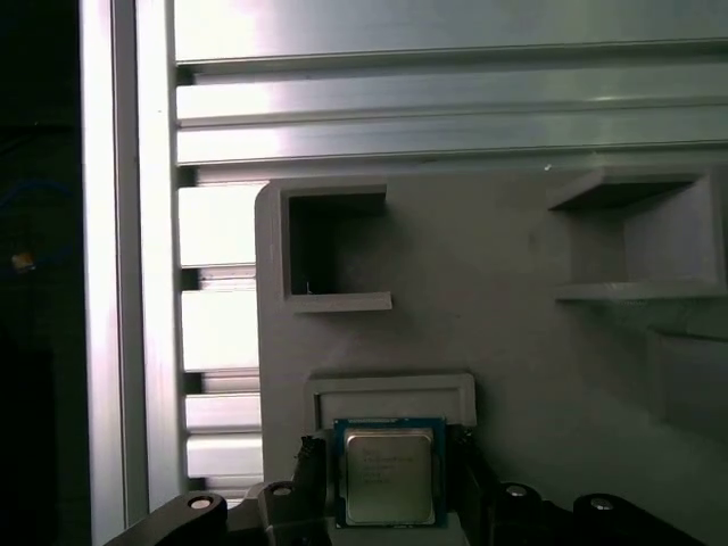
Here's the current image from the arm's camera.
How far are pixel column 505, row 233 and pixel column 196, row 246 from each other? (Unit: cm) Just the number.
11.7
Find the distance between pixel column 388, row 290 and the camera. (Unit: cm) Just the number.
16.5
From where the camera stands, is pixel column 552, row 43 or pixel column 81, row 502 closer?
pixel column 552, row 43
Length of the straight line joining pixel column 388, row 290 and pixel column 291, row 89? (Unit: cm) Just the number.
8.7
